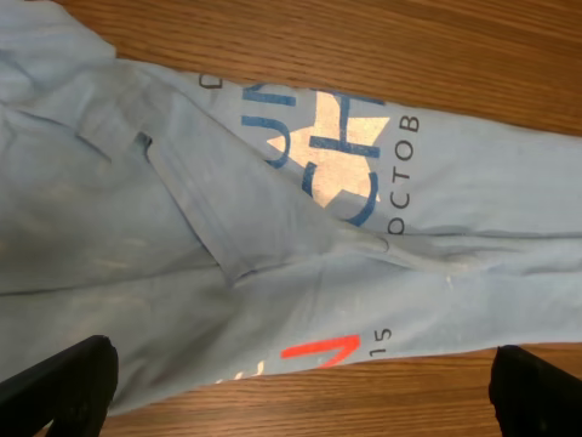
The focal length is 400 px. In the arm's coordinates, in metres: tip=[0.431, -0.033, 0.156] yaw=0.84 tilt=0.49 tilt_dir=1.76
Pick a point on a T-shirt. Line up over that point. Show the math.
T-shirt: at (261, 228)
Spot straight below the gripper: (229, 257)
Error right in the image ≈ 0.021 m
Error up in the image ≈ 0.016 m
Image right, in the arm's axes = (cos(yaw), sin(yaw)) = (cos(0.84), sin(0.84)) = (0.667, 0.745)
Image up, in the arm's axes = (-sin(yaw), cos(yaw)) = (-0.745, 0.667)
Move = error right · image right + error up · image up = 0.021 · (0.667, 0.745) + 0.016 · (-0.745, 0.667) = (0.002, 0.026) m
Goal = tip + move = (0.431, -0.033) + (0.002, 0.026) = (0.433, -0.007) m
Distance to move = √(0.002² + 0.026²) = 0.026 m
Lined up to begin with (within 0.02 m)? 0.026 ≥ 0.02, so no
